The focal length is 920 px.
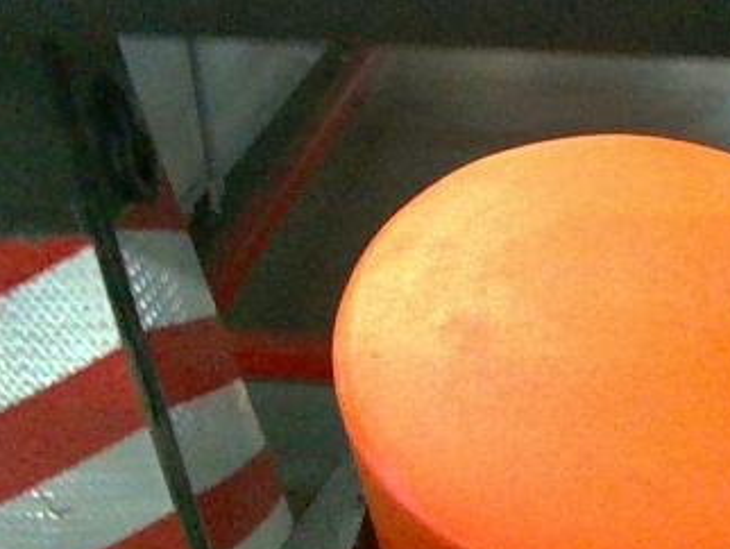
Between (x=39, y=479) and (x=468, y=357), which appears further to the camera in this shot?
(x=39, y=479)

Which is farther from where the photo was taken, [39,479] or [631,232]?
[39,479]

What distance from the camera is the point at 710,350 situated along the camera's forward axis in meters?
0.064

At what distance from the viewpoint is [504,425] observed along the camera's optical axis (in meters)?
0.063

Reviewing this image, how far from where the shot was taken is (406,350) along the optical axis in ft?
0.222

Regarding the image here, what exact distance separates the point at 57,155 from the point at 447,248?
0.533 meters

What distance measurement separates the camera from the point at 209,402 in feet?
2.346

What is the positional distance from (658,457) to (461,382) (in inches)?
0.58

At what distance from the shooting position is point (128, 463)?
65.7 cm

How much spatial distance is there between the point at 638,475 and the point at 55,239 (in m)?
0.570

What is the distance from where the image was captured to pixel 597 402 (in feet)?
0.204

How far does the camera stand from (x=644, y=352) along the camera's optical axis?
64 millimetres

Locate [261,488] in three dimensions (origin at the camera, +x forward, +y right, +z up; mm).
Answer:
(795, -84, -180)

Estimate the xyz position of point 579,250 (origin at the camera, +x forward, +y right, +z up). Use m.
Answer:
(0.069, 0.017, 0.002)

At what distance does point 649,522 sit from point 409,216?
0.105ft

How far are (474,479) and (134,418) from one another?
60.5 cm

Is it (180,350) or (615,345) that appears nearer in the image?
(615,345)

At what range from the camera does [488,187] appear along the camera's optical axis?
7.5 centimetres

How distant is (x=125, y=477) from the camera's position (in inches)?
26.05

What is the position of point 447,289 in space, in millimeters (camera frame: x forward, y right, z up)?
(70, 6, -1)

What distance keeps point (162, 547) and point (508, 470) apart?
667 millimetres
